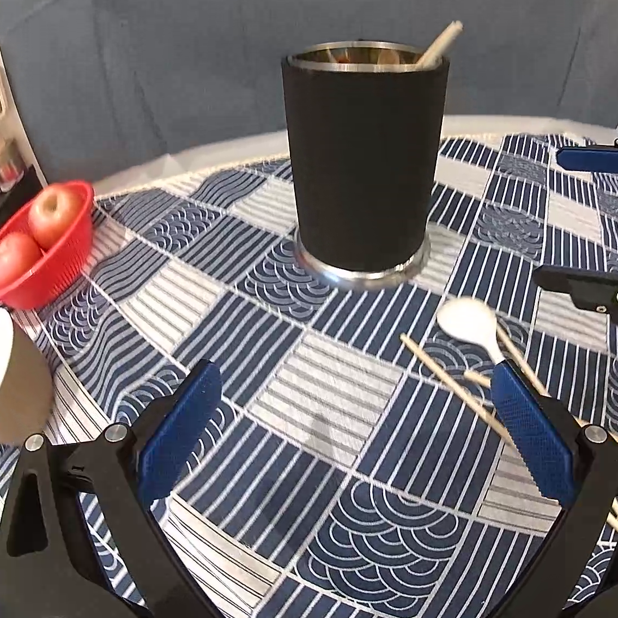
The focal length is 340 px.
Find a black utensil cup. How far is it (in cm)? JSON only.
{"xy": [362, 121], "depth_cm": 16.8}
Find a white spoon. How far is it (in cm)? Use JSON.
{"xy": [465, 318], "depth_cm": 22.2}
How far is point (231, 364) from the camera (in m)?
0.211
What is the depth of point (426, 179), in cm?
21.8
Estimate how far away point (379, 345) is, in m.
0.224
